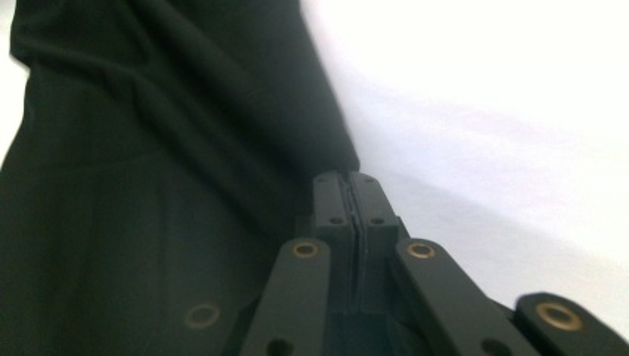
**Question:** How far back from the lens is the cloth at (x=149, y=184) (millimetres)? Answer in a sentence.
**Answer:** The depth of the cloth at (x=149, y=184) is 175 millimetres.

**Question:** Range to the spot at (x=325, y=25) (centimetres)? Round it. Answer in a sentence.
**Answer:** The distance between the lens and the spot at (x=325, y=25) is 20 centimetres.

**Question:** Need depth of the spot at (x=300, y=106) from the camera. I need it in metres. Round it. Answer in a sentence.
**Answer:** Seen from the camera, the spot at (x=300, y=106) lies at a depth of 0.17 metres.

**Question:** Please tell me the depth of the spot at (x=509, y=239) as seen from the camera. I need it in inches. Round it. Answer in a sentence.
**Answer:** Measured from the camera, the spot at (x=509, y=239) is 5 inches away.

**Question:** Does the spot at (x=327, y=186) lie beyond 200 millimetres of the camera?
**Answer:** Nope

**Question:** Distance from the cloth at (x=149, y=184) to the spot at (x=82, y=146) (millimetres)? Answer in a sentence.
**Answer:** Going straight from the spot at (x=82, y=146) to the cloth at (x=149, y=184) covers 51 millimetres.

